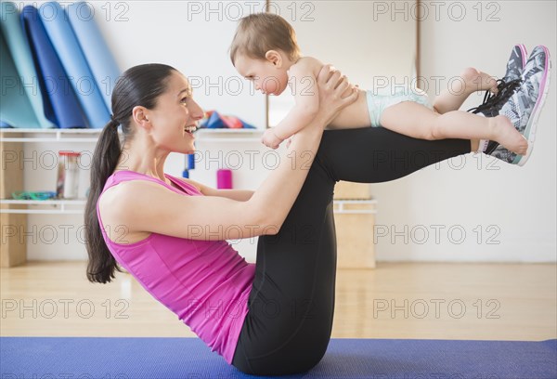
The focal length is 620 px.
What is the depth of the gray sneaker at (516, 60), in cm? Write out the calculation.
Edges: (521, 44), (508, 81)
Actual span across the line of sight ≈ 10.9 cm
Span in pixels = sqrt((521 - 508)^2 + (81 - 44)^2) = 39 px
Depth = focal length * actual span / span in pixels = 620 * 10.9 / 39 = 173.3 cm
